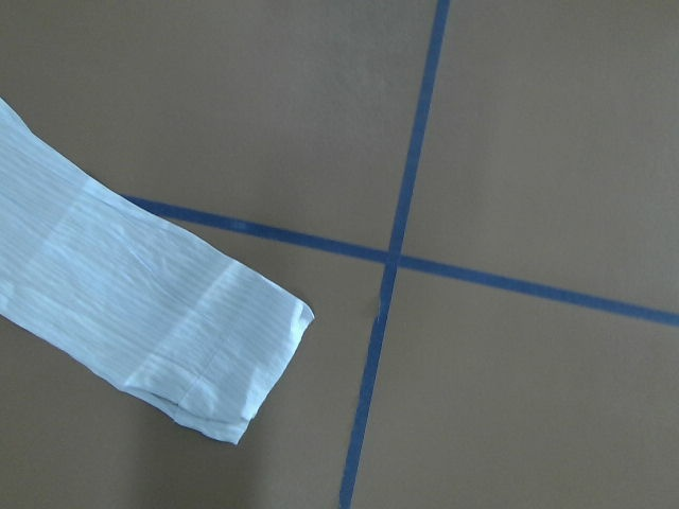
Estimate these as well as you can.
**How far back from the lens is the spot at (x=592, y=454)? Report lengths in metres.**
approx. 0.376 meters

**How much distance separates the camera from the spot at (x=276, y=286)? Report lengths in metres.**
approx. 0.371 meters

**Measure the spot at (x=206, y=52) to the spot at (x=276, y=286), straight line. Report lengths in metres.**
approx. 0.193 meters

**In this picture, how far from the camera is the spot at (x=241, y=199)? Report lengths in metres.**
approx. 0.378 meters

